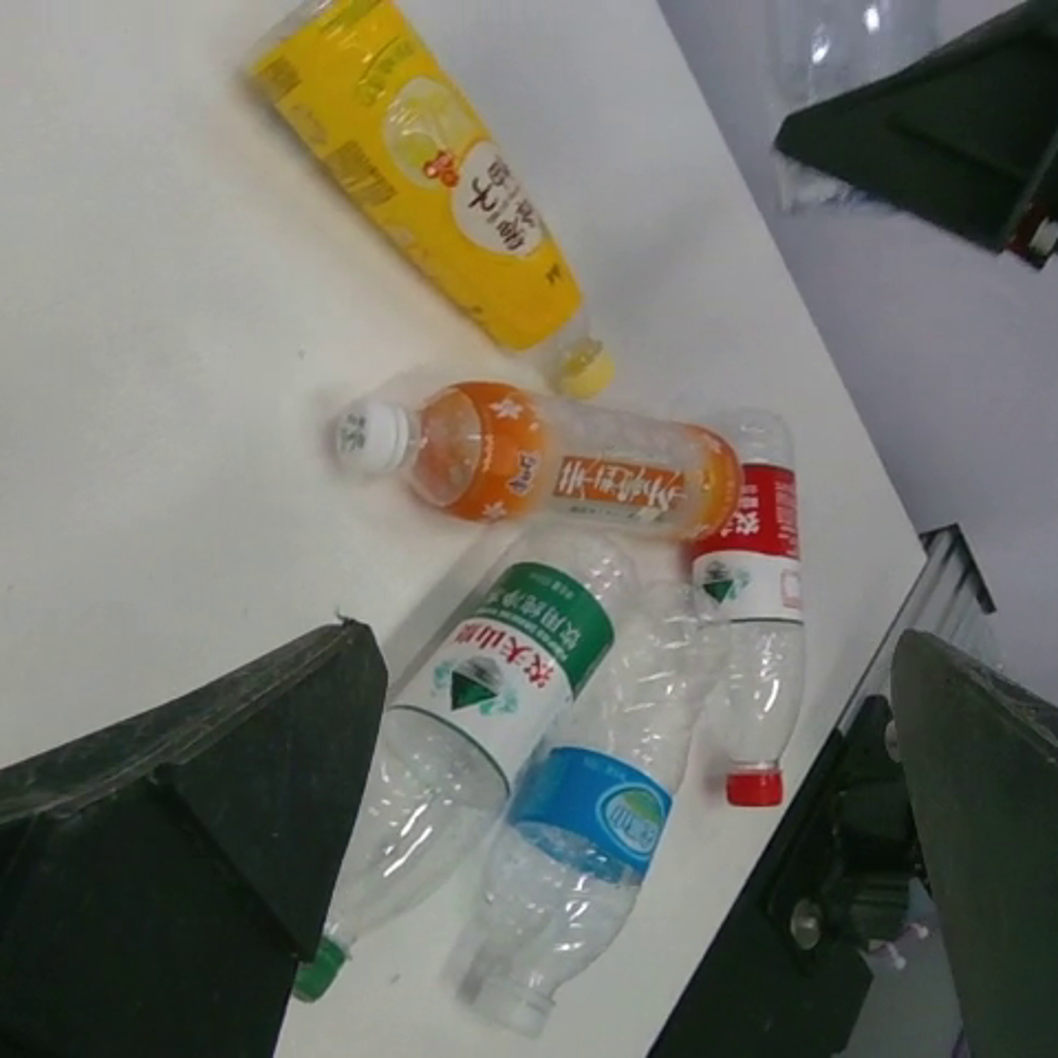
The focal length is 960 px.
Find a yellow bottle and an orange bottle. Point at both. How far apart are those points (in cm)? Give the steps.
Yellow bottle: at (355, 82), depth ~ 38.7 cm
Orange bottle: at (503, 452), depth ~ 40.9 cm
Offset in the image plane ~ 16.0 cm
Depth offset = 40.9 - 38.7 = 2.2 cm
Total distance = sqrt(offset in the image plane**2 + depth offset**2) = sqrt(16.0**2 + 2.2**2) = 16.2 cm
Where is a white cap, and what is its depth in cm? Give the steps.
Pixel: (373, 424)
Edge pixels: (336, 436), (411, 436)
Apparent span = 411 - 336 = 75 px
Physical span ~ 3.3 cm
Distance = focal length * physical span / apparent span = 960 * 3.3 / 75 = 42.2 cm
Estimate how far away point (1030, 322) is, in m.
0.712
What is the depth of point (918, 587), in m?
0.779
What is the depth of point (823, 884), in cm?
60.9
